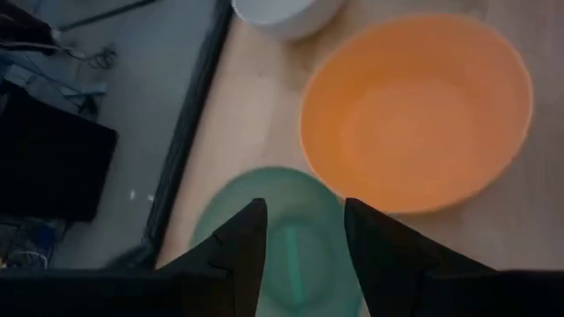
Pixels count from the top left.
The distance from the camera to point (26, 106) is 1459 mm.
The picture puts point (230, 103) at a depth of 403 mm.
Measured point to point, point (286, 40) and point (90, 62) are 2782 mm apart.
